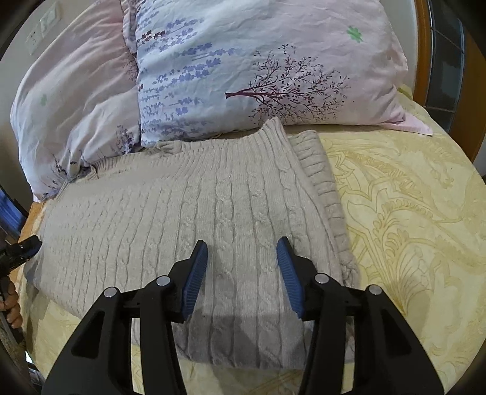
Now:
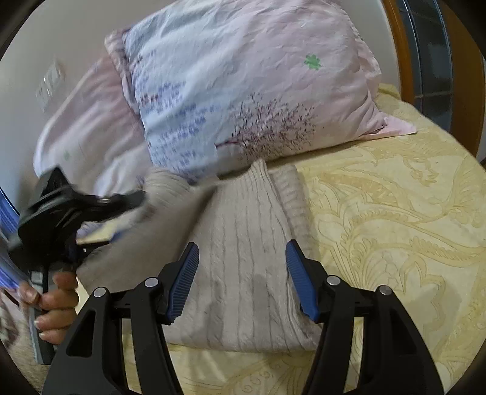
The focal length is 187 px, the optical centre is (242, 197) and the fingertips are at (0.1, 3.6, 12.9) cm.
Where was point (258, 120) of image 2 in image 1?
[285, 74]
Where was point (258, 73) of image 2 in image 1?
[294, 26]
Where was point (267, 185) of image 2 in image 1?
[287, 149]
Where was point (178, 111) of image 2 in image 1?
[187, 48]
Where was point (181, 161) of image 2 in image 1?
[177, 109]
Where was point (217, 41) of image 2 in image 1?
out of view
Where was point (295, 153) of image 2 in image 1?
[315, 123]
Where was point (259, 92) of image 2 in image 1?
[292, 45]
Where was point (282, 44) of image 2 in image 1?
[326, 7]
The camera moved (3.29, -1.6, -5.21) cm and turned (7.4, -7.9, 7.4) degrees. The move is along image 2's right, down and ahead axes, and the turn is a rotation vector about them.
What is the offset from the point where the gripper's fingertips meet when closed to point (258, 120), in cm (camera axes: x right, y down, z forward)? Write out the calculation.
Same point in image 1: (285, 74)
Lens distortion: too large to triangulate
Estimated depth ≈ 22.7 cm
Right of the camera ≈ 2.1 cm
Down from the camera ≈ -10.0 cm
Offset = (right, down, depth) - fingertips = (2.1, -10.0, 22.7) - (0.1, 3.6, 12.9) = (2.0, -13.6, 9.8) cm
Would closing now pinch that exact spot? no
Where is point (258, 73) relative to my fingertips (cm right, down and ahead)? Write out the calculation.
Same point in image 1: (294, 26)
Lens distortion: too large to triangulate
Estimated depth ≈ 19.8 cm
Right of the camera ≈ 1.9 cm
Down from the camera ≈ -15.6 cm
Offset = (right, down, depth) - fingertips = (1.9, -15.6, 19.8) - (0.1, 3.6, 12.9) = (1.8, -19.2, 6.9) cm
Would closing now pinch that exact spot? no
